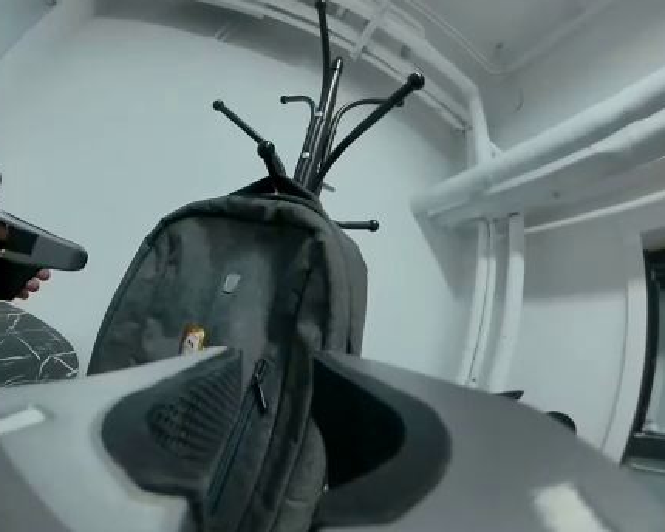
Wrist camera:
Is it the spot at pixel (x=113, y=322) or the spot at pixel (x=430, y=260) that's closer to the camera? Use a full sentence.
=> In this photo, of the spot at pixel (x=113, y=322) and the spot at pixel (x=430, y=260), the one closer to the camera is the spot at pixel (x=113, y=322).
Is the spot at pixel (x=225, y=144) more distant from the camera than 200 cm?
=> no
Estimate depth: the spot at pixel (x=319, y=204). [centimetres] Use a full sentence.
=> The spot at pixel (x=319, y=204) is at a depth of 24.5 cm.
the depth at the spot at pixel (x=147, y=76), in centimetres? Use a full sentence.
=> Looking through the camera, the spot at pixel (x=147, y=76) is about 74.7 cm away.
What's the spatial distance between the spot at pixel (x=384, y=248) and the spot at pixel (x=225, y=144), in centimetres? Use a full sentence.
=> The spot at pixel (x=225, y=144) lies at a distance from the spot at pixel (x=384, y=248) of about 102.4 cm.
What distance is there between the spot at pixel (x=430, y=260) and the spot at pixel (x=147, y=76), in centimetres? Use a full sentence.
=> Going straight from the spot at pixel (x=430, y=260) to the spot at pixel (x=147, y=76) covers 203.9 cm.
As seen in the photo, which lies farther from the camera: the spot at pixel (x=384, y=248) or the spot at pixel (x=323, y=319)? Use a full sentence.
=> From the camera's viewpoint, the farther of the spot at pixel (x=384, y=248) and the spot at pixel (x=323, y=319) is the spot at pixel (x=384, y=248).
